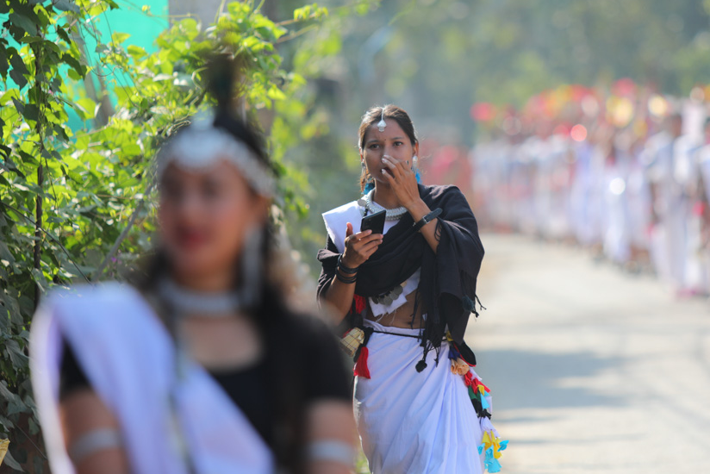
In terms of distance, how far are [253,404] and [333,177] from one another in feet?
91.2

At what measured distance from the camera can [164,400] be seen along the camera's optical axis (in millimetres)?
4689

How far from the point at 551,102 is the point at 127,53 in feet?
164

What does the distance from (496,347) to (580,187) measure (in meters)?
24.0

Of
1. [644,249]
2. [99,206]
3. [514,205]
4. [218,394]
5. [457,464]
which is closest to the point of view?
[218,394]

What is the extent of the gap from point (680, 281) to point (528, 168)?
87.0ft

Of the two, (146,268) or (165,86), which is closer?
(146,268)

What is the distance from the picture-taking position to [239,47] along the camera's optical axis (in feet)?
38.6

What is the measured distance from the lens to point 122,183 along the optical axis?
11701mm

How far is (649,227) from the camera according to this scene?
40.5 meters

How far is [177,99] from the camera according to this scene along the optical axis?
11846 millimetres

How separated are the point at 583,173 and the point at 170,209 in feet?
149

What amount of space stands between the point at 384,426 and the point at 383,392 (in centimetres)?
13

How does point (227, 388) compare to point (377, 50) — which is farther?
point (377, 50)

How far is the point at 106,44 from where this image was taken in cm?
1148

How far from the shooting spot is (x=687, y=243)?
3667cm

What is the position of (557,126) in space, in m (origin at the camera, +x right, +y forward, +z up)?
(4.68, 59.04, 2.55)

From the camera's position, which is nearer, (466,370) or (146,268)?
(146,268)

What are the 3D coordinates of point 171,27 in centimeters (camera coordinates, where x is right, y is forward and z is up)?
(-94, 1304, 107)

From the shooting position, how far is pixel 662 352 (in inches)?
999

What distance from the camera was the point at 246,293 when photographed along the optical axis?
504cm

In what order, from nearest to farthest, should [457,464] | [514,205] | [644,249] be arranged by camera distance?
1. [457,464]
2. [644,249]
3. [514,205]

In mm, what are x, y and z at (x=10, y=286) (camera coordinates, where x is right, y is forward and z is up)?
(-1374, 10269, -198)
